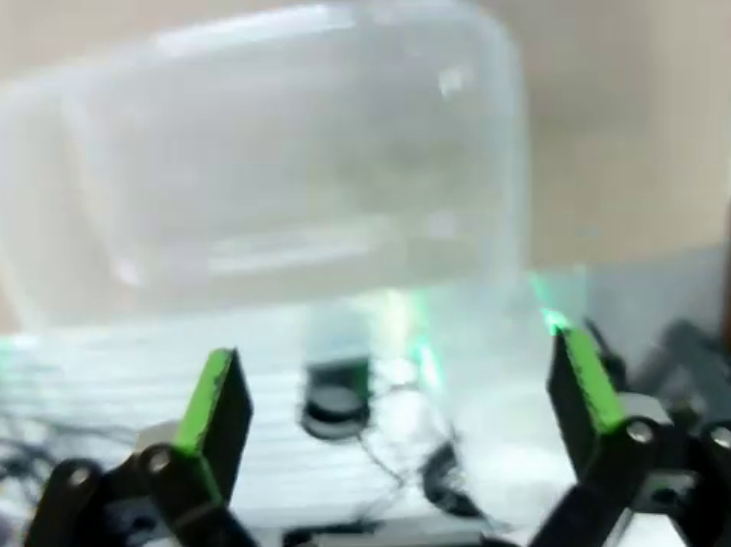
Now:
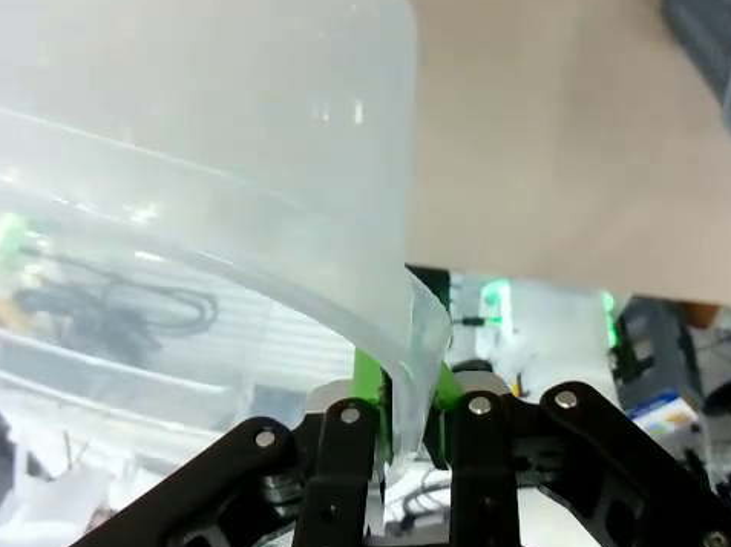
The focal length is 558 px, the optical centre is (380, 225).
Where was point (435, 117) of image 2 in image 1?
[196, 125]
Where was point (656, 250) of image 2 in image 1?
[528, 203]
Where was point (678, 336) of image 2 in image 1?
[727, 373]
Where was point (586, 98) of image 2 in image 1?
[334, 47]
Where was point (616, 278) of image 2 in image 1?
[499, 256]
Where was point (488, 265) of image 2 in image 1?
[337, 286]
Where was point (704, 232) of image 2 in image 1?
[576, 159]
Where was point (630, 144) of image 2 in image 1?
[414, 80]
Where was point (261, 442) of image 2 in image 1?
on the gripper
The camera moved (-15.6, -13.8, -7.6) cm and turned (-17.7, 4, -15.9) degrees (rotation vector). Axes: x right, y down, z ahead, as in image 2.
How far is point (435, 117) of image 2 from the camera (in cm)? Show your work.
In image 1: (196, 125)
Lens distortion: too large to triangulate
Depth by eye ≈ 40.1 cm
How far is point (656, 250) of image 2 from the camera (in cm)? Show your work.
In image 1: (528, 203)
Lens distortion: too large to triangulate
Depth by eye ≈ 47.8 cm
